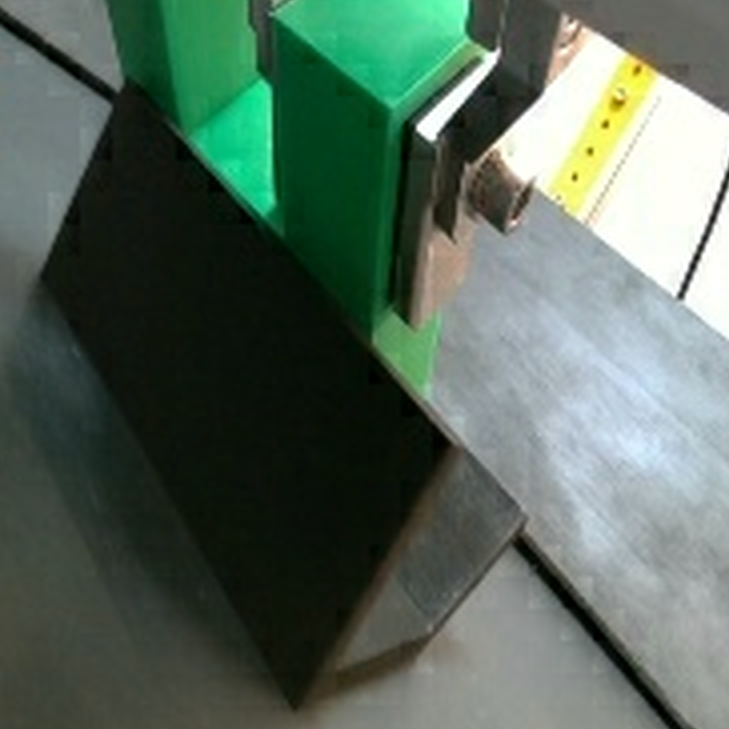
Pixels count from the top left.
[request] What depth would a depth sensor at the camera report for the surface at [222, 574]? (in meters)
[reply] 0.129
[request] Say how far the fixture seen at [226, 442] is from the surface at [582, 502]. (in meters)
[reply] 0.259
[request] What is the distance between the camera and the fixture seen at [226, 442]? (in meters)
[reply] 0.133
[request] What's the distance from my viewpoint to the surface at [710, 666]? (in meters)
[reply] 0.302
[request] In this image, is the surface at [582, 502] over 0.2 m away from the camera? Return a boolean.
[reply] true
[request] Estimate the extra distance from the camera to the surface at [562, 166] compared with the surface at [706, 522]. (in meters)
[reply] 0.193
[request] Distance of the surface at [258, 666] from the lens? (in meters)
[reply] 0.118
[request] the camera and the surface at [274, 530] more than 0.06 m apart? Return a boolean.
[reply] true
